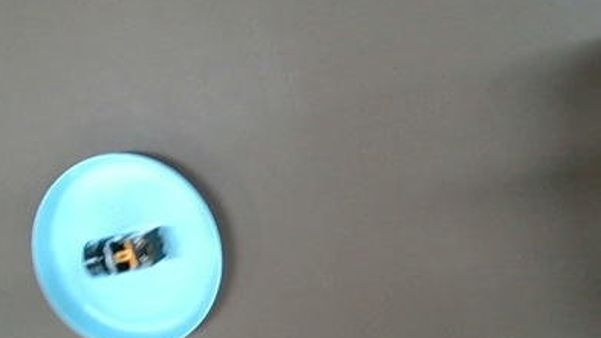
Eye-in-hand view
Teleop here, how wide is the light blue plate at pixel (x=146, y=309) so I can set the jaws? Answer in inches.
About 7.2 in.
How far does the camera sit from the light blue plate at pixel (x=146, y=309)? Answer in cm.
Close to 55.4 cm.
